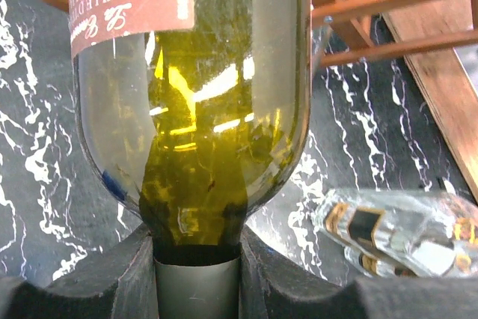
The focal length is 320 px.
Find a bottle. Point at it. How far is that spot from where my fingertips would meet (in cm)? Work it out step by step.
Where the fingertips would meet: pixel (196, 221), depth ≈ 14.9 cm
Bottle: pixel (420, 228), depth ≈ 25.5 cm
Ahead = object depth - fingertip depth = 25.5 - 14.9 = 10.6 cm
Right of the fingertips ≈ 17.7 cm
Down from the fingertips ≈ 1.9 cm
Straight-line distance = √(ahead² + right² + down²) = √(10.6² + 17.7² + 1.9²) = 20.7 cm
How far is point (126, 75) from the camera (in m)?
0.077
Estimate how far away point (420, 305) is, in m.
0.032
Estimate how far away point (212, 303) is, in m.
0.097
